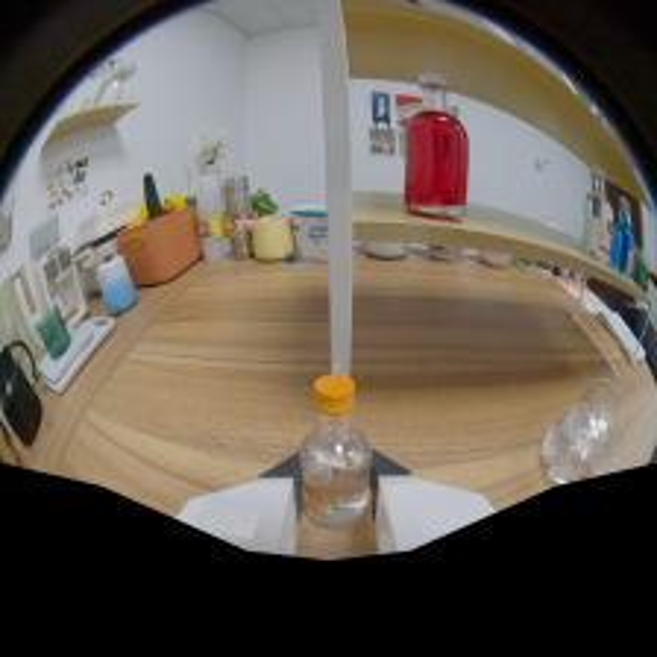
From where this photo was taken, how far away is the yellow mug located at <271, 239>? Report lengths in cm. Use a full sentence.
The depth of the yellow mug located at <271, 239> is 50.6 cm.
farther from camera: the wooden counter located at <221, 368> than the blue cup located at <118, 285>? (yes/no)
No
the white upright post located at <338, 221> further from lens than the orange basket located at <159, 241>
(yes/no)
No
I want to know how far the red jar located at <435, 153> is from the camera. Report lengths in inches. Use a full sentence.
The range from the camera to the red jar located at <435, 153> is 4.0 in.
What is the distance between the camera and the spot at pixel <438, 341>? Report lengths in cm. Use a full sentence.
From the lens, the spot at pixel <438, 341> is about 29.0 cm away.
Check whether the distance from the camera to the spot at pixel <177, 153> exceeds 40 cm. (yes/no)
Yes
